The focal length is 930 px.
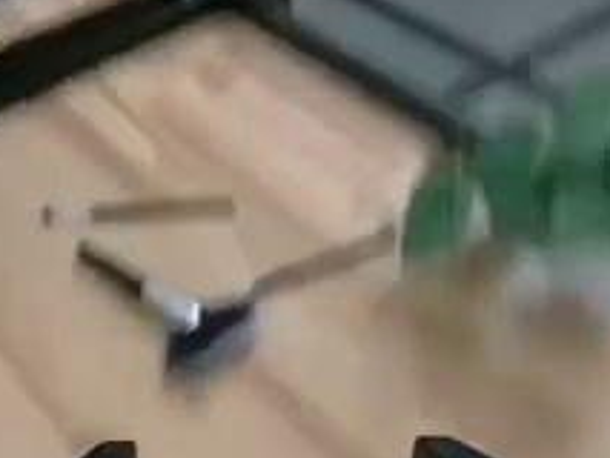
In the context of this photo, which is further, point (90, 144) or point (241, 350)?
point (90, 144)

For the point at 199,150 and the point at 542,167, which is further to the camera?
the point at 199,150

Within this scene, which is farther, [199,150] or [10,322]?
[199,150]

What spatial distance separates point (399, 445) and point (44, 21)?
1.835ft

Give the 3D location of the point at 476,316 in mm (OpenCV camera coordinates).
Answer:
(102, 53, 575)

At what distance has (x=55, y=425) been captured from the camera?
0.526 meters

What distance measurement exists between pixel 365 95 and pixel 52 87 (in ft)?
0.877

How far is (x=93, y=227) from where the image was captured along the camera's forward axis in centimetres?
66.0

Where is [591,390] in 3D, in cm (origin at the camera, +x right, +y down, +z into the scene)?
(15.7, 9.0, 52.8)

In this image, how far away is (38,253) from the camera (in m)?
0.641

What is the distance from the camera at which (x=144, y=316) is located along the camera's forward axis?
23.21 inches

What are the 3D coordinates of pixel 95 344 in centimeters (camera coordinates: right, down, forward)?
(-13.2, 7.2, 57.3)

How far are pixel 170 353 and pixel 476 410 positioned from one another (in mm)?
180

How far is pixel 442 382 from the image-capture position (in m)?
0.537

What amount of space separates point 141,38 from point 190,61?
5.8cm

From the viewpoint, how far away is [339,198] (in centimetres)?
66.6

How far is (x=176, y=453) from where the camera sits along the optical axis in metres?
0.507

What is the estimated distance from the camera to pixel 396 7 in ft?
8.576

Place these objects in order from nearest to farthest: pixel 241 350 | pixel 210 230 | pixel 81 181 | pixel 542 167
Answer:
1. pixel 542 167
2. pixel 241 350
3. pixel 210 230
4. pixel 81 181

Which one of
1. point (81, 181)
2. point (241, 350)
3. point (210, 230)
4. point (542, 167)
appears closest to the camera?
point (542, 167)

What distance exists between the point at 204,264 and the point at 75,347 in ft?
0.344

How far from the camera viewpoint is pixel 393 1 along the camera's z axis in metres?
2.656

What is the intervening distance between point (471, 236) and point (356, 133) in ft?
0.462
